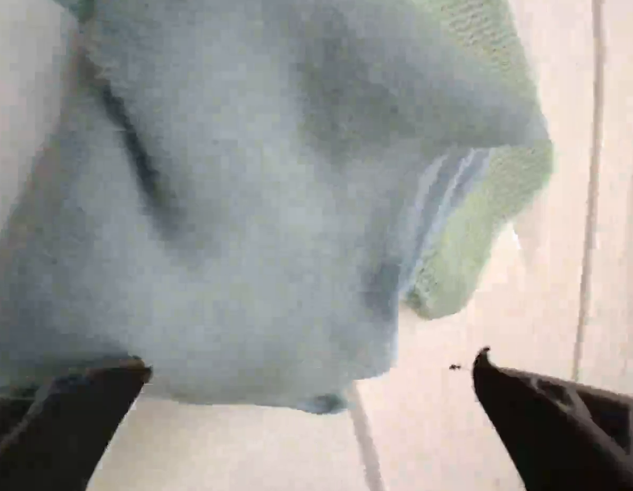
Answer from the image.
Behind the spot at pixel (358, 55), at a greater camera distance, sits the spot at pixel (431, 481), by 20.6 cm.
Behind the spot at pixel (387, 135), at a greater camera distance, sits the spot at pixel (179, 417), by 2.4 cm.
Behind the spot at pixel (168, 7), at a greater camera distance, sits the spot at pixel (584, 271), by 28.1 cm.
Seen from the camera, the spot at pixel (201, 8) lies at a depth of 11.8 cm.
